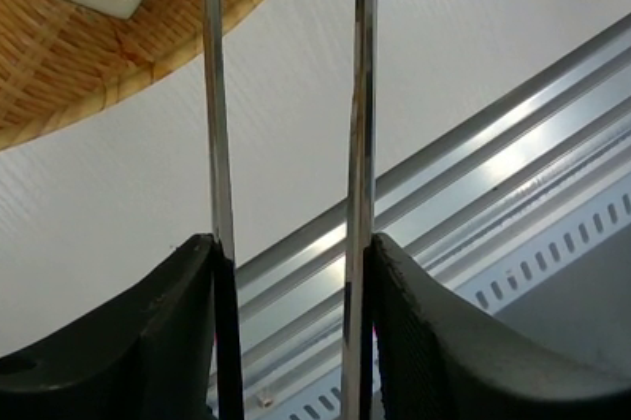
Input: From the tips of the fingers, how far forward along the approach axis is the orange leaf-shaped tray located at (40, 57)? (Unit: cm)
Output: 10.6 centimetres
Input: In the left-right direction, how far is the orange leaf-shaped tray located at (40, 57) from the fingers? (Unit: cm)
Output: 9.8 centimetres to the left
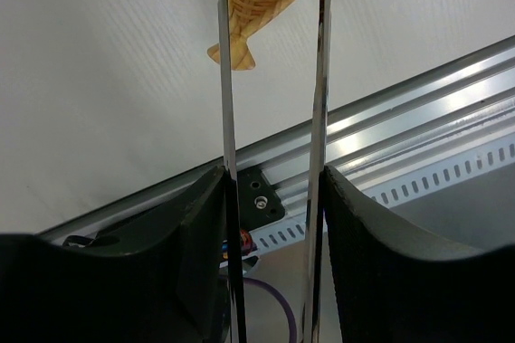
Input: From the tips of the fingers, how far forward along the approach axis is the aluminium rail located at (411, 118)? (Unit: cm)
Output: 13.6 centimetres
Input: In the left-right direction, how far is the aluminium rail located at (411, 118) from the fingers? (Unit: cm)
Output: 12.8 centimetres to the right
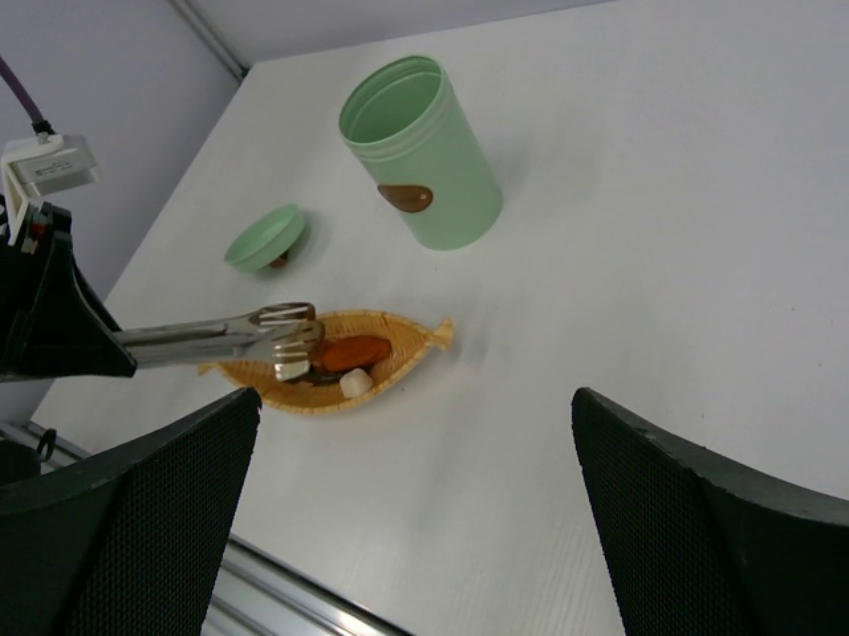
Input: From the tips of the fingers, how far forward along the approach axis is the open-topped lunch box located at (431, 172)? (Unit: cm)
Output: 31.3 centimetres
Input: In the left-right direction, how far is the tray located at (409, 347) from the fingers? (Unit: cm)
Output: 0.9 centimetres to the left
